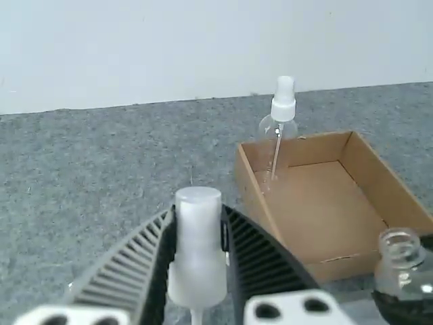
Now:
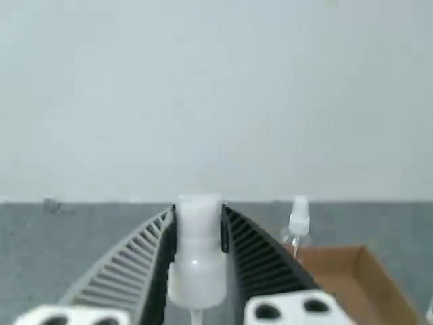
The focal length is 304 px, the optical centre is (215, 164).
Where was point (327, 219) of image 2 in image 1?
[312, 107]
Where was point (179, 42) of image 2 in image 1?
out of view
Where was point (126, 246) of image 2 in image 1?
on the gripper
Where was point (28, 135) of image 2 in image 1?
out of view
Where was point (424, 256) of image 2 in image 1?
[415, 136]
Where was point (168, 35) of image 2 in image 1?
out of view
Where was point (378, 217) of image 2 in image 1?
[367, 100]
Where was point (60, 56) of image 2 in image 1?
out of view
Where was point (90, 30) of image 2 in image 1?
out of view
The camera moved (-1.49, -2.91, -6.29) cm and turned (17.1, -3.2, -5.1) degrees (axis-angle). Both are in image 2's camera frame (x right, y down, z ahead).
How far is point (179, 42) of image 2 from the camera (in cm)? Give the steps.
Match in image 1: out of view, so can't triangulate
Depth ≈ 52.6 cm
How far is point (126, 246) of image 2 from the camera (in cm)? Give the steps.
Match in image 1: it moves with the camera, so can't triangulate
Depth ≈ 10.1 cm
